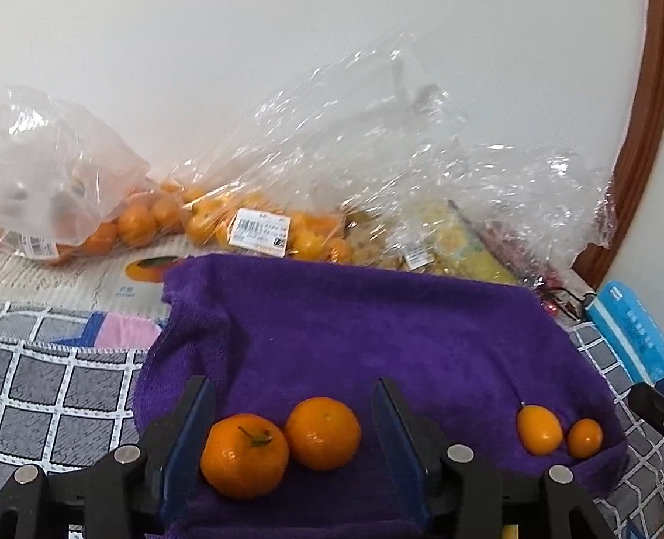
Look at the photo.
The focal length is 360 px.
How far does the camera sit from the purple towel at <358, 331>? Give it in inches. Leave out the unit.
11.1
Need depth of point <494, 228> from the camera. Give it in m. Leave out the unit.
0.378
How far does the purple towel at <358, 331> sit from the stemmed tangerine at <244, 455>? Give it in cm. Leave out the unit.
15.8
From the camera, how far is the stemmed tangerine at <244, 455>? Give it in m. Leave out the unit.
0.140
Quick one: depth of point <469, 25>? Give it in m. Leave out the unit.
0.348
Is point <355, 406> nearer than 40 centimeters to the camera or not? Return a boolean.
True
